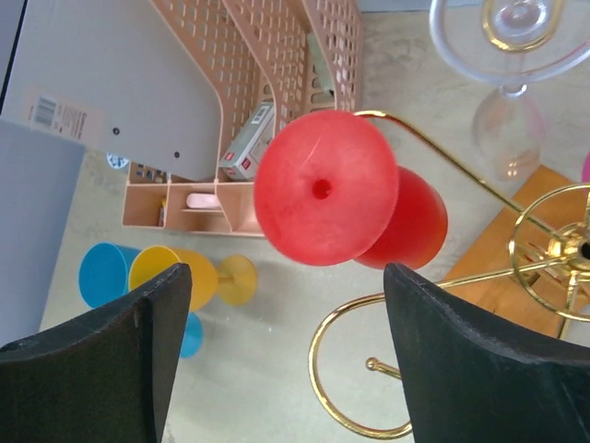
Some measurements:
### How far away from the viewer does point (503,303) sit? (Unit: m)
I'd say 0.435 m.

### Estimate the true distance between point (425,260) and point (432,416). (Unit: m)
About 0.202 m.

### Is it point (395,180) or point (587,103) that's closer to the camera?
Point (395,180) is the nearer one.

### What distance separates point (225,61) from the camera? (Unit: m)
Looks like 0.529 m.

